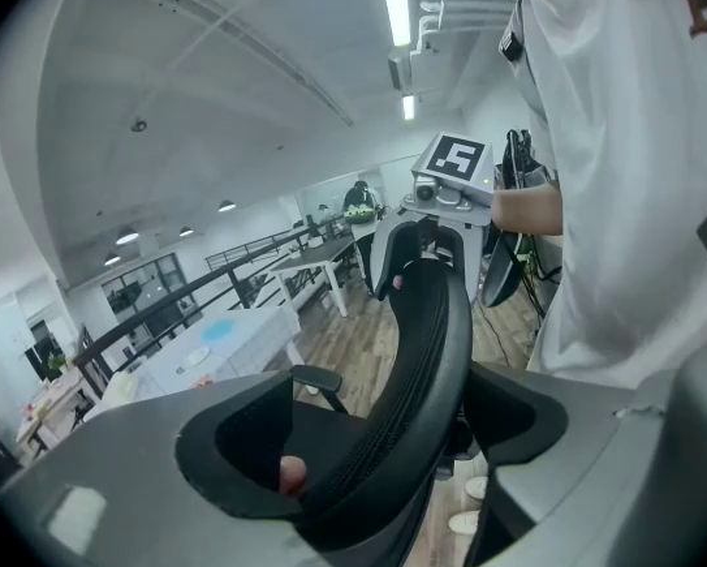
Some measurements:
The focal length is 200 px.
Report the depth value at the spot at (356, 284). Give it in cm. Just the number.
329.6

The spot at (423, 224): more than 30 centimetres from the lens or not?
Nope

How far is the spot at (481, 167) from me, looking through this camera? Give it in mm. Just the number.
166

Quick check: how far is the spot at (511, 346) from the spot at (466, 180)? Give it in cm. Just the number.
169.7

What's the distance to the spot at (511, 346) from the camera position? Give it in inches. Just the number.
50.2

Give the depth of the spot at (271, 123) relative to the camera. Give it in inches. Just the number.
141.2

